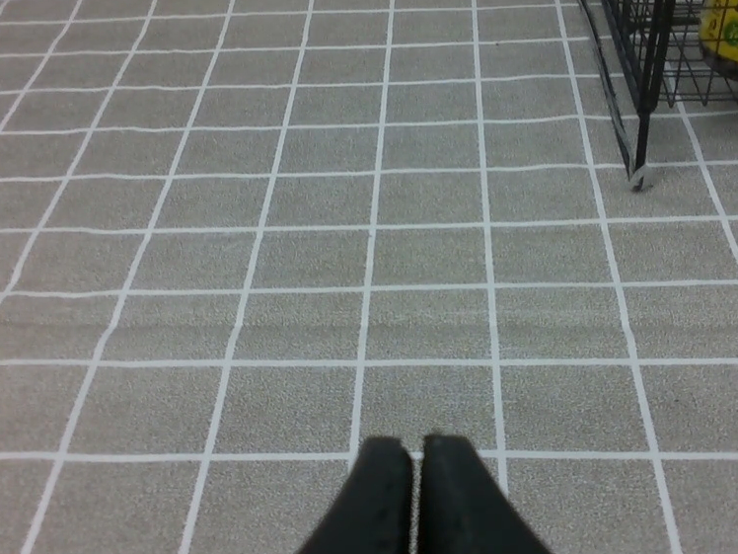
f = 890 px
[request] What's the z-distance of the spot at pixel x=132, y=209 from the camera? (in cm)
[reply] The depth is 39.2 centimeters.
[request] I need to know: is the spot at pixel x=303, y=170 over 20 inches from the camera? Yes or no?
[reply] No
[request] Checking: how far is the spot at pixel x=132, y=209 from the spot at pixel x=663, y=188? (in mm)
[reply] It comes to 230 millimeters.
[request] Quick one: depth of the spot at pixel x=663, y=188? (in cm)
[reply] It's about 38.0 centimeters away.
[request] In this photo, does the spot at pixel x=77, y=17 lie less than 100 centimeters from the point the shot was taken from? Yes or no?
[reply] Yes
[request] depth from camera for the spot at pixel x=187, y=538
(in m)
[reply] It's roughly 0.267 meters from the lens.
